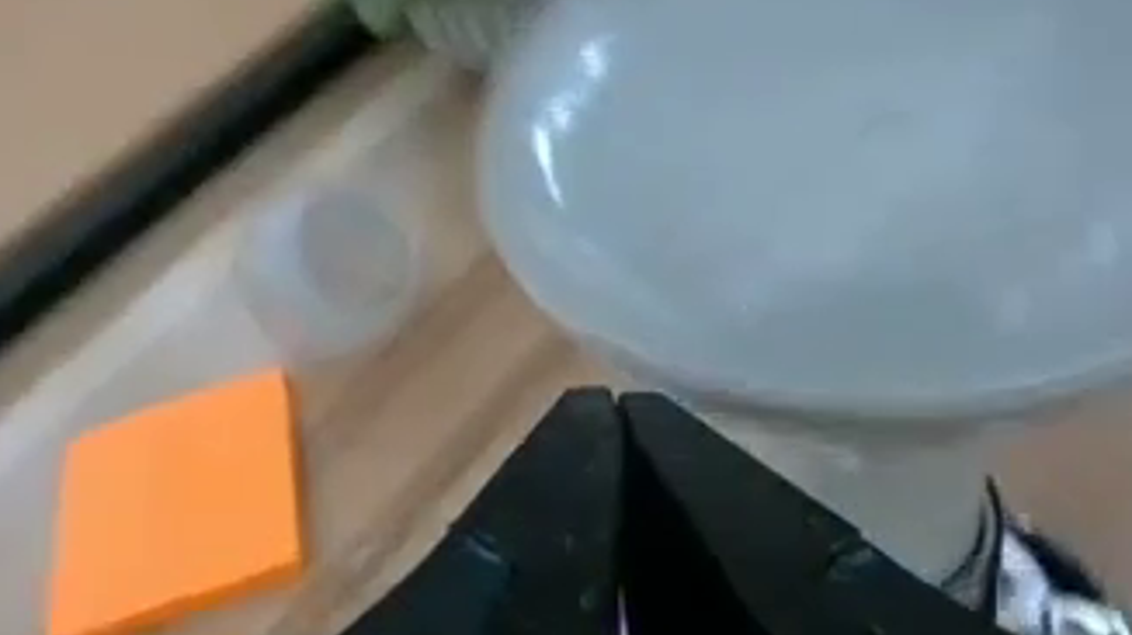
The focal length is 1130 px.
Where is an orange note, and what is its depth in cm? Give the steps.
Pixel: (178, 484)
Edge pixels: (58, 548), (292, 470)
Span in pixels = sqrt((292 - 58)^2 + (548 - 470)^2) = 247 px
True span ≈ 7.3 cm
Depth = focal length * true span / span in pixels = 1130 * 7.3 / 247 = 33.4 cm
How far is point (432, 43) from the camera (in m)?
0.446
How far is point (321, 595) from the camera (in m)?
0.299
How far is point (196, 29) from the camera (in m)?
0.592
